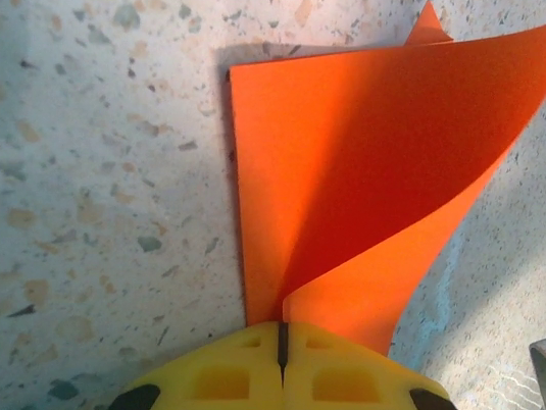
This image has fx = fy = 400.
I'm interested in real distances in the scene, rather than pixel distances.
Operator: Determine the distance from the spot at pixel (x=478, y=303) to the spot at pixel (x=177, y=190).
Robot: 17.9 centimetres
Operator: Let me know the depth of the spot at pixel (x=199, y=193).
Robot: 7.1 centimetres
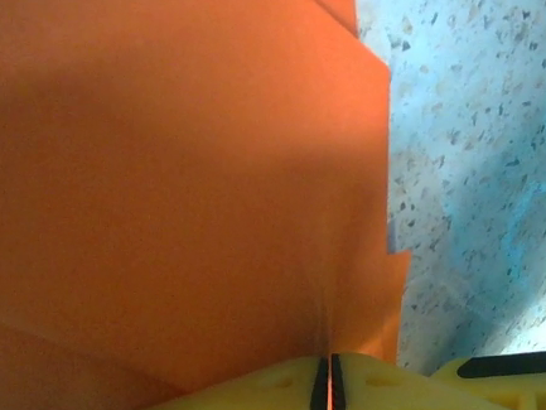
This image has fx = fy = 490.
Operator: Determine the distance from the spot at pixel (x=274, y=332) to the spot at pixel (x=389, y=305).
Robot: 2.9 centimetres
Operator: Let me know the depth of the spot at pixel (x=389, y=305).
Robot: 9.9 centimetres
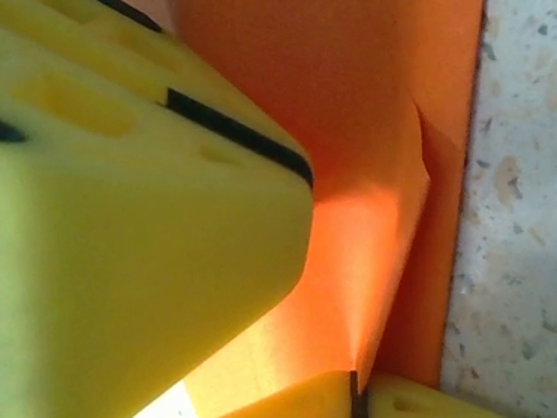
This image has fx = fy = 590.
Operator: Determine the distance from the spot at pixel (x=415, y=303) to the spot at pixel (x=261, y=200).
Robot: 3.3 centimetres
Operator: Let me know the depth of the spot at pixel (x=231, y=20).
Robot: 10.1 centimetres
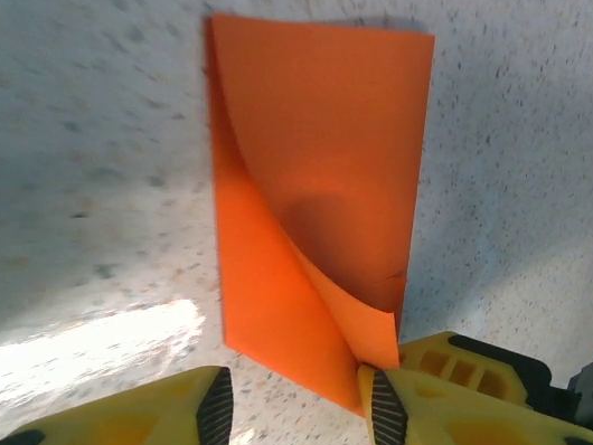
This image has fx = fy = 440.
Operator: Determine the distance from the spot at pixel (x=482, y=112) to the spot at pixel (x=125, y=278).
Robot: 17.8 centimetres
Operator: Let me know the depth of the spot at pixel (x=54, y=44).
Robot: 9.1 centimetres
